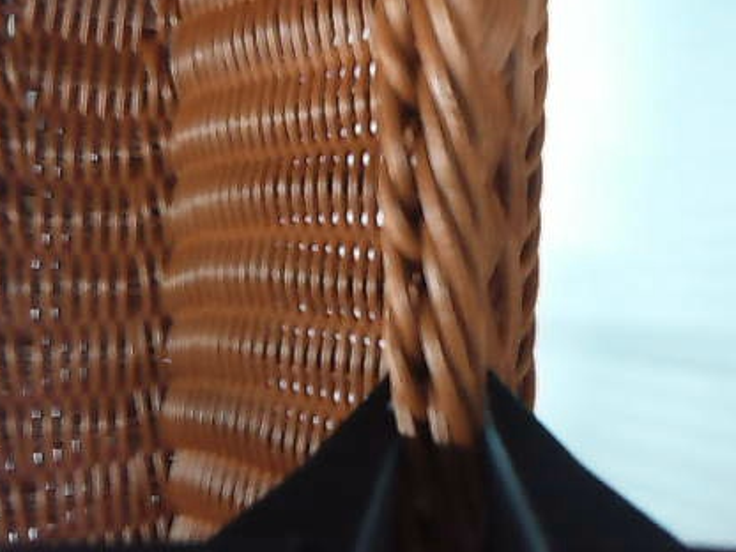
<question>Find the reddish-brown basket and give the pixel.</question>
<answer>(232, 225)</answer>
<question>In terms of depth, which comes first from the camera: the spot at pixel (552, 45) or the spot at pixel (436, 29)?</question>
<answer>spot at pixel (436, 29)</answer>
